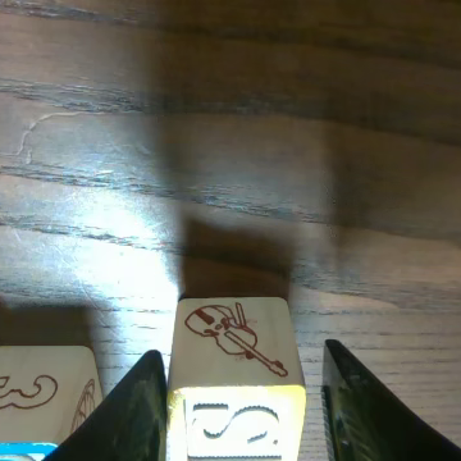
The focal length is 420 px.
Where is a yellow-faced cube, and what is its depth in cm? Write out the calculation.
Pixel: (234, 370)
Opposite edges: (169, 378), (303, 379)
Apparent span = sqrt((303 - 169)^2 + (379 - 378)^2) = 134 px
True span ≈ 2.8 cm
Depth = focal length * true span / apparent span = 420 * 2.8 / 134 = 8.8 cm
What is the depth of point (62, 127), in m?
0.090
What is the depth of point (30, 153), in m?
0.092
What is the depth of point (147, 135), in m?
0.091
